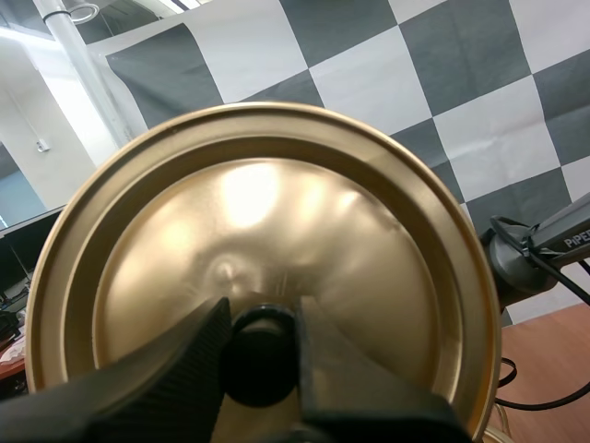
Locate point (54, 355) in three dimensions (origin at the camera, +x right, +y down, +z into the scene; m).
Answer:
(-0.095, 0.052, 0.137)

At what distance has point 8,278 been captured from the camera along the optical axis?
2.601 m

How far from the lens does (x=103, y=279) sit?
14.6 cm

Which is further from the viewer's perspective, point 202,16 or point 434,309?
point 202,16

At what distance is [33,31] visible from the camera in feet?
10.514

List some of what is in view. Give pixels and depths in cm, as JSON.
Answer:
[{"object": "golden lid", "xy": [277, 232], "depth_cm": 14.4}]

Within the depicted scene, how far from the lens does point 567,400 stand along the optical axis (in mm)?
473

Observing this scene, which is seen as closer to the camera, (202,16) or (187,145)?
(187,145)

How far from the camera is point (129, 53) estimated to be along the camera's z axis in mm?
611

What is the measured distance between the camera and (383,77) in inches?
23.07

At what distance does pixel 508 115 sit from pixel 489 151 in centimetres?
6.1

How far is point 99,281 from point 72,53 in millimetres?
616

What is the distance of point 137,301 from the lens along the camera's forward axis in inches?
5.64

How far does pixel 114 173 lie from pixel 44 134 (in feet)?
13.937

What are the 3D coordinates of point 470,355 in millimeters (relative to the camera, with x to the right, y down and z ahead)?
(65, 52, 137)

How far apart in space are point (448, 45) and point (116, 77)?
556mm

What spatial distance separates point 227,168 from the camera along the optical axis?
15.1 cm

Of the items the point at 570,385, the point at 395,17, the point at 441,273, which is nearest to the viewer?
the point at 441,273
